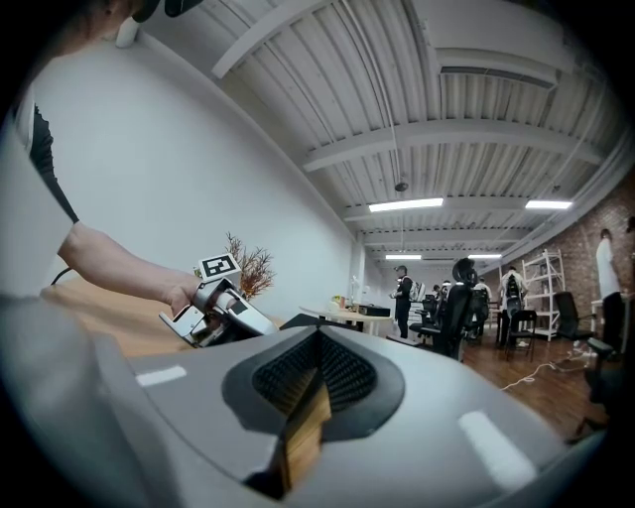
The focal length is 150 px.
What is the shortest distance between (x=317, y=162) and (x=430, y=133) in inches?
60.56

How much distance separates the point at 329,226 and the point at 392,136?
2.049 meters

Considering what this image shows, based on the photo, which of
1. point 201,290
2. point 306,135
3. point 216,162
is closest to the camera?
point 201,290

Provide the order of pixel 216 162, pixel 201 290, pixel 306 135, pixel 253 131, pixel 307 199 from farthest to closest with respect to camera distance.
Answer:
pixel 307 199
pixel 306 135
pixel 253 131
pixel 216 162
pixel 201 290

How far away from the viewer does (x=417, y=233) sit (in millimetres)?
4053

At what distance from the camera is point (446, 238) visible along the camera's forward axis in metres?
3.551

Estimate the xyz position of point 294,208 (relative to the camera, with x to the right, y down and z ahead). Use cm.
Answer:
(-38.2, -66.6, 219.1)

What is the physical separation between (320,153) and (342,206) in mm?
1702

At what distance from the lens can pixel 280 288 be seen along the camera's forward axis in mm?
1971

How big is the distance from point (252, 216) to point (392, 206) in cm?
214.9

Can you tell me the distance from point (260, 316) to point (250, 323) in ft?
0.063

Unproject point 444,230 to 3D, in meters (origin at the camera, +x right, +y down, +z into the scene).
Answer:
(3.684, -0.654, 3.623)

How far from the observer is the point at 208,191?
1136 mm

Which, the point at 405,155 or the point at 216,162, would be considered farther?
the point at 405,155

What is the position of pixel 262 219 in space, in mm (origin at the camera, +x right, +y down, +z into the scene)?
(-679, -395, 1695)

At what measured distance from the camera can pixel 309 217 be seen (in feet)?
8.286

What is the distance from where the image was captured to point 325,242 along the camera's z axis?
3.060 m

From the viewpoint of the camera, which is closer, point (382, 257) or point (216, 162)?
point (216, 162)

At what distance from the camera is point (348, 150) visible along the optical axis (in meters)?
1.751

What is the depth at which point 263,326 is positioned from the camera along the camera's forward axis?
0.198 metres

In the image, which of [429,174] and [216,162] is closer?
[216,162]

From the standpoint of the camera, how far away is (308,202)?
8.159 ft

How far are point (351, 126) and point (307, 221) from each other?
62.76 inches
